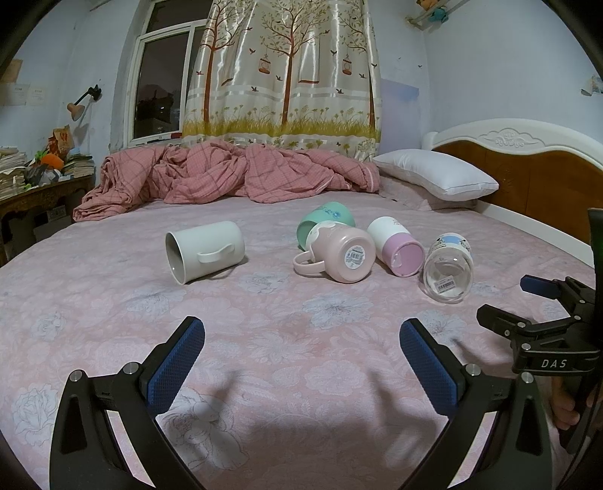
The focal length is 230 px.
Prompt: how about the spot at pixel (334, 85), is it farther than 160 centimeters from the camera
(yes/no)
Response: no

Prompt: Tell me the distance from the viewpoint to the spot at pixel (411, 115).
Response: about 129.8 centimeters

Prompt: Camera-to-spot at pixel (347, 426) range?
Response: about 11.8 centimeters

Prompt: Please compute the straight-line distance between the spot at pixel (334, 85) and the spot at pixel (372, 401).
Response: about 141.4 centimeters

